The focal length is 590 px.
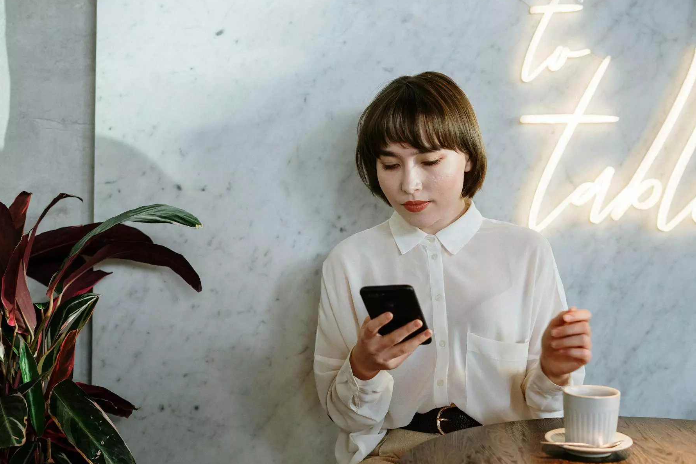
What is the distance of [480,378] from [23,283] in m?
0.98

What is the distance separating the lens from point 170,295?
154 centimetres

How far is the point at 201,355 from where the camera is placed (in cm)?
155

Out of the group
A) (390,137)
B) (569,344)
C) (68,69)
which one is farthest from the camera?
(68,69)

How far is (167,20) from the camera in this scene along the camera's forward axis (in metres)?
1.52

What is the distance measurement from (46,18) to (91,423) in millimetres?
1042

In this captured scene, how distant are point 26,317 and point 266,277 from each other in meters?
0.58

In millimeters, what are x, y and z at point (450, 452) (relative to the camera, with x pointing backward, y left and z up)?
(-866, -151, -324)

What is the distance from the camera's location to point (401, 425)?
4.45 feet

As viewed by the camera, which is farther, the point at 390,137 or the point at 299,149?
the point at 299,149

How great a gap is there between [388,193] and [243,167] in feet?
1.40

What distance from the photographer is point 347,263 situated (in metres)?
1.45

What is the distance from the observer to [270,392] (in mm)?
1578

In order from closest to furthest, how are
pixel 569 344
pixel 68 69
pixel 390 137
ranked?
pixel 569 344
pixel 390 137
pixel 68 69

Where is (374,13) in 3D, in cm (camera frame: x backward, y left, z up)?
(-156, -7, 58)

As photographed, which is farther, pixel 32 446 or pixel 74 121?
pixel 74 121

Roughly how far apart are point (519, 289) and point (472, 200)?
0.88 feet

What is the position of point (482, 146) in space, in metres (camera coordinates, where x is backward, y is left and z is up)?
(-1.39, -0.32, 0.20)

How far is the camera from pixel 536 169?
1.58 metres

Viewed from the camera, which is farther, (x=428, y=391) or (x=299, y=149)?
(x=299, y=149)

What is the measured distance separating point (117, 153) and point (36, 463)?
29.2 inches

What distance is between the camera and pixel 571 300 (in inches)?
62.6

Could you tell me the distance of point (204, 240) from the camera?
5.08 ft
